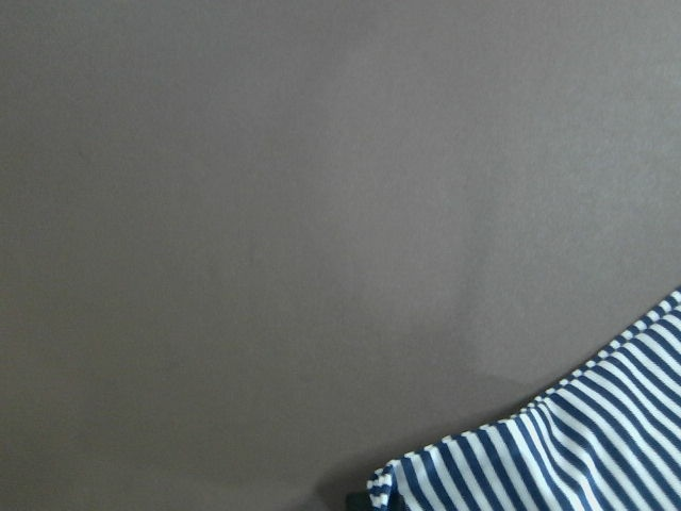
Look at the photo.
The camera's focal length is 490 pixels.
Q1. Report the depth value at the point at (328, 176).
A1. 17.7 cm

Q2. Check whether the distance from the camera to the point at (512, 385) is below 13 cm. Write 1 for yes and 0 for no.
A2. 0

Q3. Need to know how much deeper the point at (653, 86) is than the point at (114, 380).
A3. 2.7 cm

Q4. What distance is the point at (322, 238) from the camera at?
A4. 17.4 cm

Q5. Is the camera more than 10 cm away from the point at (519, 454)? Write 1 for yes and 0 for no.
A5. 1

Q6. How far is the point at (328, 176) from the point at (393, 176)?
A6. 2.3 cm

